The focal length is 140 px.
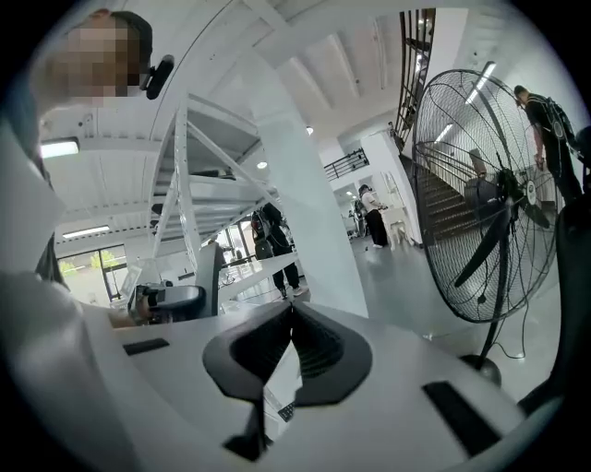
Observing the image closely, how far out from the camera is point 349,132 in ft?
16.587

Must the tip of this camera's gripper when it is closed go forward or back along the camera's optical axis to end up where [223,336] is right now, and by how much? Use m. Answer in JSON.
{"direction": "back", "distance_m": 0.053}

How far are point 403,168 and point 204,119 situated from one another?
2623mm

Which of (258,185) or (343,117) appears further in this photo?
(343,117)

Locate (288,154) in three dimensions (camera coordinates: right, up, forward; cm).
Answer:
(-3.6, 40.5, 65.0)

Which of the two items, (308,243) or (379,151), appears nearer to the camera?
(308,243)

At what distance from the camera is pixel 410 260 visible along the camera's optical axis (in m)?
1.928

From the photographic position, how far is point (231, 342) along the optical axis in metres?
0.050

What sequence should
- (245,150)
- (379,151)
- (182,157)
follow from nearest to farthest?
1. (182,157)
2. (245,150)
3. (379,151)

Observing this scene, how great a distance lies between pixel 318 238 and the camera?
2.100ft

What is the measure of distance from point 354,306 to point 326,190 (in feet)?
1.965

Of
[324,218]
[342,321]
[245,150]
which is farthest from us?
[245,150]

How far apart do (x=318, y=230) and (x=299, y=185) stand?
0.230 m

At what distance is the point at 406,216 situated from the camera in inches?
85.31

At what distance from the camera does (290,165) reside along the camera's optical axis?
65.4cm

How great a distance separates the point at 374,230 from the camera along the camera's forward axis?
9.295 feet

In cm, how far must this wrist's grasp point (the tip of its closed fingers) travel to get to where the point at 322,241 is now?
54.2

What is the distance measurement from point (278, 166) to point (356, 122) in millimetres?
6593

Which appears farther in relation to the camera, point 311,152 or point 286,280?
point 286,280

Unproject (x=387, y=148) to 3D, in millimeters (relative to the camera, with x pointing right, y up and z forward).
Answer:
(1587, 1480, 1936)

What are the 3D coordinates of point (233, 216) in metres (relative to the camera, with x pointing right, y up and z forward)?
(-0.524, 0.150, 1.105)

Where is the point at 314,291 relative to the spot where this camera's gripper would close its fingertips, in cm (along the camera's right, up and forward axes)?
(10.3, -24.4, 57.5)

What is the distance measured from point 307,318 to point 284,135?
0.804 meters

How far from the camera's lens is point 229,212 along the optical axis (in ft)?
3.249

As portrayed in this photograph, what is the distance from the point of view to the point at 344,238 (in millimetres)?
673

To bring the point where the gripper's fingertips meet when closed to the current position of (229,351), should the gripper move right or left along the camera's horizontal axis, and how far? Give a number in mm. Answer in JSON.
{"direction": "left", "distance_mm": 20}

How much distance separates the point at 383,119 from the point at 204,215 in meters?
6.902
